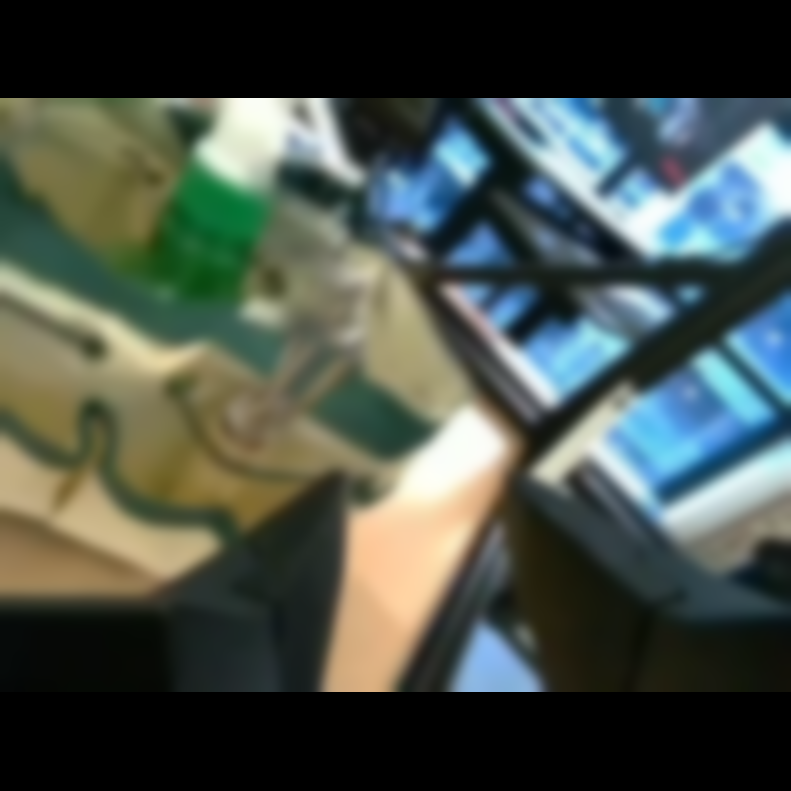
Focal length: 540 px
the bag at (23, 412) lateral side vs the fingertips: Left.
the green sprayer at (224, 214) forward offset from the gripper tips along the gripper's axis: 7.6 cm.
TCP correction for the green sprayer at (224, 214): Left: 5.6 cm / up: 5.3 cm.
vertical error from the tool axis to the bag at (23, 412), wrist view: Up: 0.3 cm.
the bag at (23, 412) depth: 14.5 cm.
